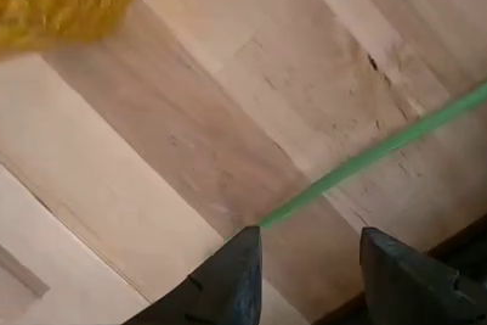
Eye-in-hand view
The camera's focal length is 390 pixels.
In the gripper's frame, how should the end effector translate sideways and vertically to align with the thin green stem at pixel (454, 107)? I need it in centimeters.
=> It's 4.6 cm right and 3.1 cm up.
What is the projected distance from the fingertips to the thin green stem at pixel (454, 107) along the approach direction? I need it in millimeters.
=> That'd be 32 mm.
